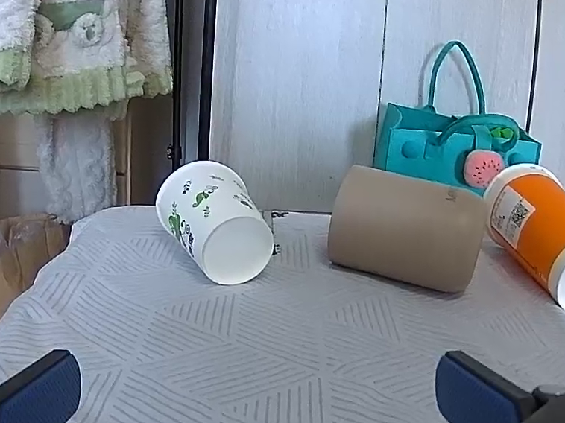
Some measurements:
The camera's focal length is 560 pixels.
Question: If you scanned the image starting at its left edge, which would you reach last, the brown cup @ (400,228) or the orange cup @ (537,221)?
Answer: the orange cup

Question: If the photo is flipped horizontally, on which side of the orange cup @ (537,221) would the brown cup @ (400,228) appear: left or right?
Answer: right

